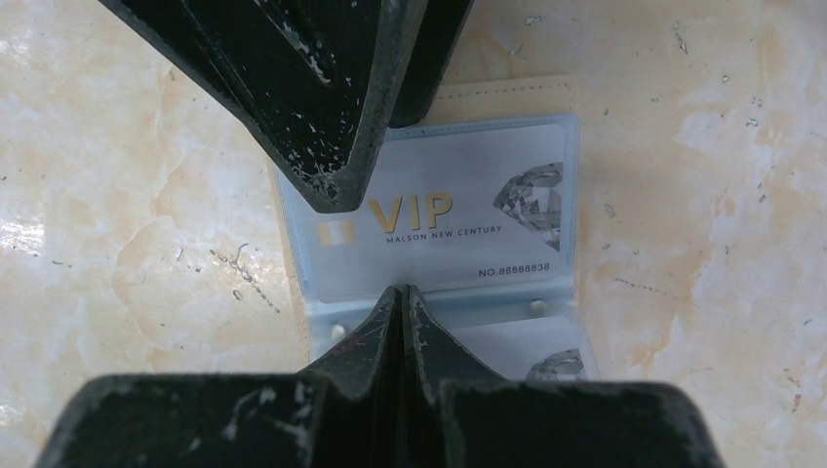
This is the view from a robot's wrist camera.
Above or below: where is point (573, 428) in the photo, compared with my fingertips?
below
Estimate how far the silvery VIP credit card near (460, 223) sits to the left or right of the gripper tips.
0.020 meters right
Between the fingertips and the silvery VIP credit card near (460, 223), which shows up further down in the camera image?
the fingertips
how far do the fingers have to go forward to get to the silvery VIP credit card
0.014 meters
